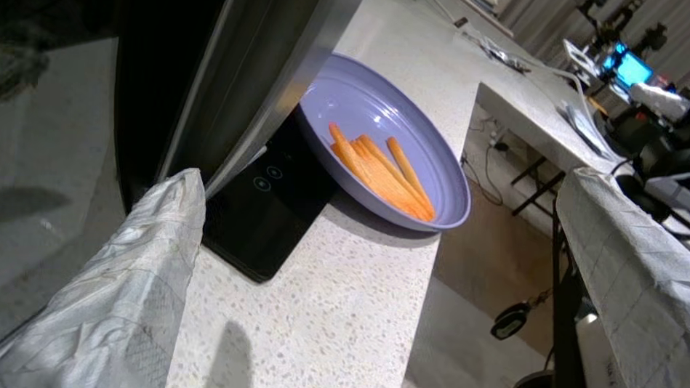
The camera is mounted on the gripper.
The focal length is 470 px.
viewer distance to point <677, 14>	2932mm
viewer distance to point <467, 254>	1915mm
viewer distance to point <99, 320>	73mm
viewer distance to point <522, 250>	2185mm
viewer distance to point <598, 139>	959mm
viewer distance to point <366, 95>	488mm
